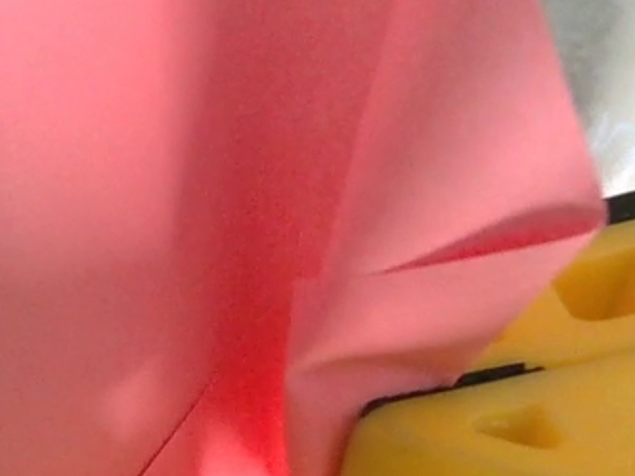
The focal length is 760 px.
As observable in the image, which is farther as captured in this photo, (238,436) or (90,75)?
(238,436)

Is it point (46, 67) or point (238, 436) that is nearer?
point (46, 67)

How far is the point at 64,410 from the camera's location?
2.62 inches

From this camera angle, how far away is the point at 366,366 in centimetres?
7.0

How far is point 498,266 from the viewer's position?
73 mm

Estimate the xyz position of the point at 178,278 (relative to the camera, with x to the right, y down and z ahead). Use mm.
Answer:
(-14, 4, 74)

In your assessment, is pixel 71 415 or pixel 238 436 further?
pixel 238 436

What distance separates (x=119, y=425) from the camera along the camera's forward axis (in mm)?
73

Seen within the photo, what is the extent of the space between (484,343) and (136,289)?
0.033 m

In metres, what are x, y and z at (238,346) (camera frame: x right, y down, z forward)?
(-0.009, 0.012, 0.085)

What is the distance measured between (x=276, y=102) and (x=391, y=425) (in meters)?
0.033

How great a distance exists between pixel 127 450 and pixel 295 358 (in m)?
0.021

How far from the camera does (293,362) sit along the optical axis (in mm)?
71

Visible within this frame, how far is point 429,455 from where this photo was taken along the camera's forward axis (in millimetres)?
65

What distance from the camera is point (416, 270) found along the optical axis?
0.233 ft

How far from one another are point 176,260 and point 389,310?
0.068ft

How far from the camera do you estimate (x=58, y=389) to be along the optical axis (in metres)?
0.065

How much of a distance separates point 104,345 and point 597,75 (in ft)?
0.367

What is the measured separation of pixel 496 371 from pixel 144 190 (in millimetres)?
36

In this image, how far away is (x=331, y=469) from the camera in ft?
0.242

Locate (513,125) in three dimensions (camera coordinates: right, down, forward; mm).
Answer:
(18, -10, 75)
